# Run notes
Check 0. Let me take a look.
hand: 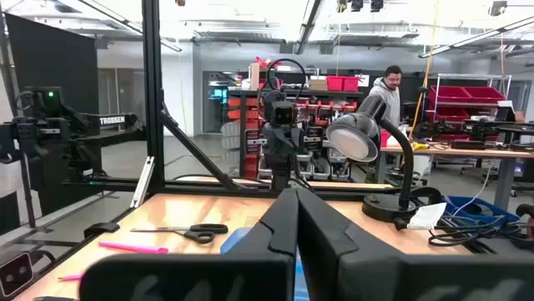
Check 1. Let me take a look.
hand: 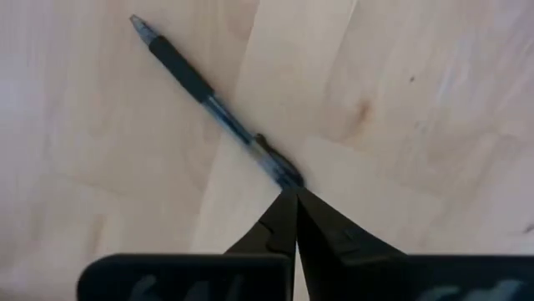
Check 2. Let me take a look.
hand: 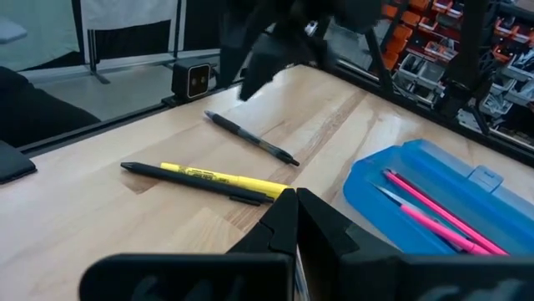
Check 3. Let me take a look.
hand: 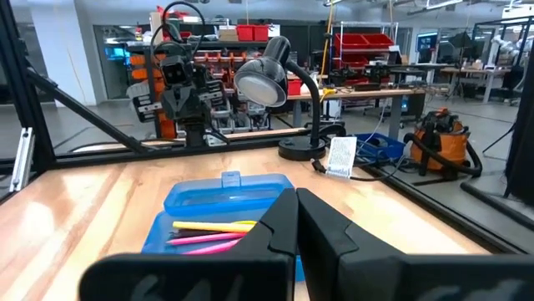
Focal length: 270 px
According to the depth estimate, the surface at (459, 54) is 14.4 feet from the camera.
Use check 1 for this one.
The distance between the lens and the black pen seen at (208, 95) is 0.5 feet.
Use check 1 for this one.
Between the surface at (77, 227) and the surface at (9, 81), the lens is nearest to the surface at (9, 81).
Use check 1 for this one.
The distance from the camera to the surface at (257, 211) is 0.5 feet.
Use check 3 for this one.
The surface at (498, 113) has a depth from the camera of 14.0 feet.
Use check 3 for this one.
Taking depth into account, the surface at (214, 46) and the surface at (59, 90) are 5.1 feet apart.
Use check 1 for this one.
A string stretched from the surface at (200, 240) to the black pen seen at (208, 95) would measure 0.3 feet.
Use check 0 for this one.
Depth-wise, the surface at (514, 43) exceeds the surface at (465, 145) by 6.4 feet.
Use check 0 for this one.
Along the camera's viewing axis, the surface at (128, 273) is 0.1 feet out.
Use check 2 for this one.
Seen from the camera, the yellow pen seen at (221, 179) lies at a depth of 0.8 feet.
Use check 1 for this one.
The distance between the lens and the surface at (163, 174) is 0.5 feet.
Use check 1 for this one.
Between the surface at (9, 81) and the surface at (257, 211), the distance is 0.5 feet.
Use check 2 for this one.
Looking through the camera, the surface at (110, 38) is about 6.0 feet away.
